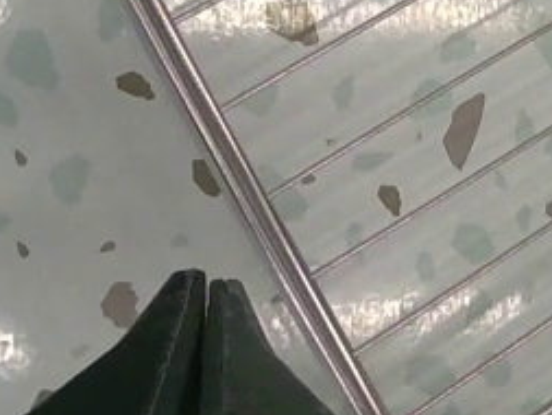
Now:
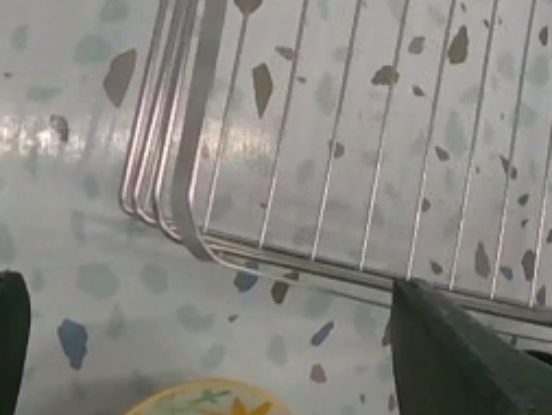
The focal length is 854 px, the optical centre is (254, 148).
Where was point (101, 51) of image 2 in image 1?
[441, 100]
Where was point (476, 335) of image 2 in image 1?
on the gripper
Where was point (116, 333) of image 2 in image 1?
out of view
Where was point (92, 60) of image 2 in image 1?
[430, 112]
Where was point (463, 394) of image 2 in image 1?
on the gripper
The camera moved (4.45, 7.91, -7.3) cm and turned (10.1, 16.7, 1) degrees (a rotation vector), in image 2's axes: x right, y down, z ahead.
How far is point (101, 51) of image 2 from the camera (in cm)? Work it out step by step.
In image 1: (441, 100)
Lens distortion: small
Corrected for the turn = (441, 100) rotated by (-10.1, -16.7, -1) degrees = (189, 251)
Shift in y = 251 - 51 = 200 px
Pixels from centre = 251 - 148 = 103 px
Depth = (focal length * move down - pixels from centre * move ahead) / shift = (854 * 7.91 - 103 * (-7.3)) / 200 = (6755.14 - (-751.9)) / 200 = 7507.04 / 200 = 37.5 cm
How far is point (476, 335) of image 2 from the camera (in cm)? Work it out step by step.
In image 1: it moves with the camera, so can't triangulate
Depth ~ 11.1 cm
